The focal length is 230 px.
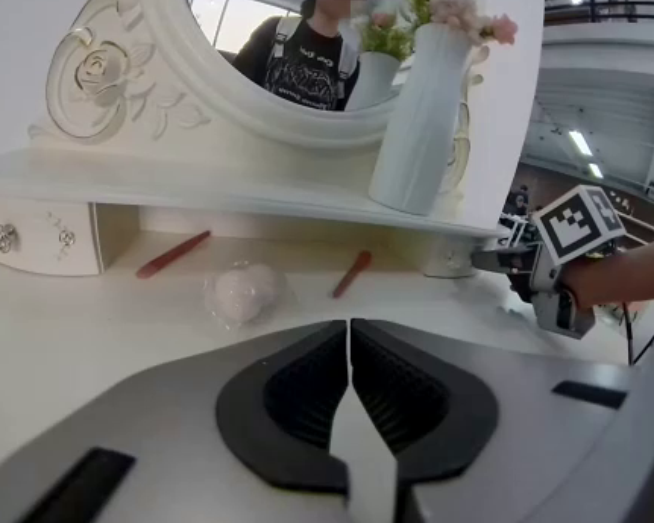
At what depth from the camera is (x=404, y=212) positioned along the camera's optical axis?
10.04 inches

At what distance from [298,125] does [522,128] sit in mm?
622

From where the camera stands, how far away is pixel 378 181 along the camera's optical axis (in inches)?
10.29

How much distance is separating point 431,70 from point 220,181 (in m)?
0.262

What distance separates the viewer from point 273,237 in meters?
0.315

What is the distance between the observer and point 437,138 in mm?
216

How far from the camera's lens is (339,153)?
281mm

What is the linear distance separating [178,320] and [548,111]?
4456 mm

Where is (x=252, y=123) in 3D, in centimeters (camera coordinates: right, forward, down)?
(-8.9, 22.7, -15.5)

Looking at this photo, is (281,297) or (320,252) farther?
(320,252)

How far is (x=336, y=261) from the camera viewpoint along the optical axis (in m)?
0.306

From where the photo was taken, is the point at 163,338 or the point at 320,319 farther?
the point at 320,319

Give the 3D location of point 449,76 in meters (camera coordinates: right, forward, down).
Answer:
(0.140, 0.185, -0.209)

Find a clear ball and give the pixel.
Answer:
(238, 291)

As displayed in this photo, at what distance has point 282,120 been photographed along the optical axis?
232 millimetres

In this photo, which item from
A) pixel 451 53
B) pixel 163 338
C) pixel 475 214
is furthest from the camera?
pixel 475 214

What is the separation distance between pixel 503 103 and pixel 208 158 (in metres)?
0.588

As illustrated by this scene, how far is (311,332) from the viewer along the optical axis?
0.327ft
